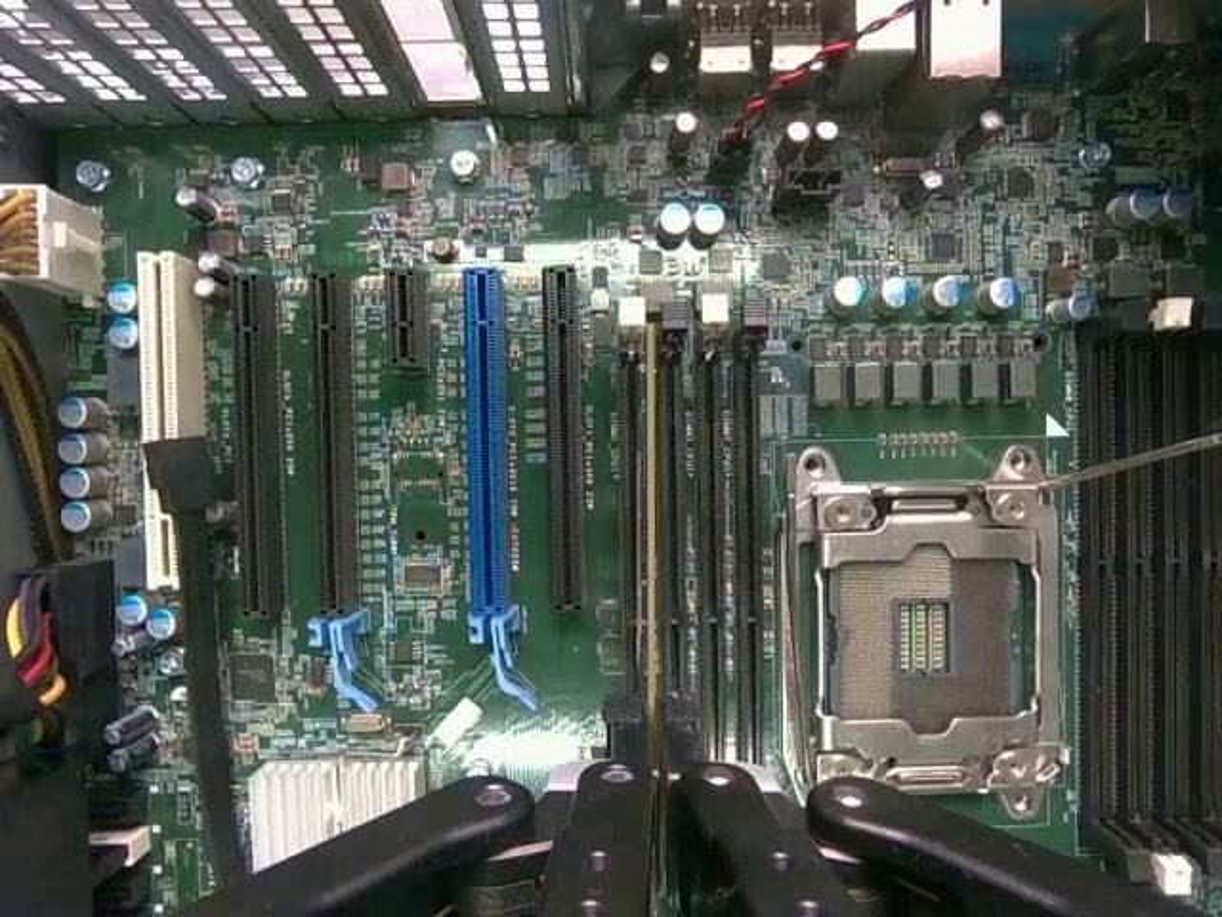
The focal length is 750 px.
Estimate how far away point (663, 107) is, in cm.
20.3
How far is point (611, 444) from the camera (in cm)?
20.4
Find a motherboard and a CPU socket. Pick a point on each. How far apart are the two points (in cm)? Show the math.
Motherboard: at (583, 411), depth ≈ 20.4 cm
CPU socket: at (930, 581), depth ≈ 20.3 cm
Difference in the image plane ≈ 10.5 cm
Depth difference = 20.4 - 20.3 = 0.1 cm
Straight-line distance = √(difference in the image plane² + depth difference²) = √(10.5² + 0.1²) = 10.5 cm
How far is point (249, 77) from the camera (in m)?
0.18
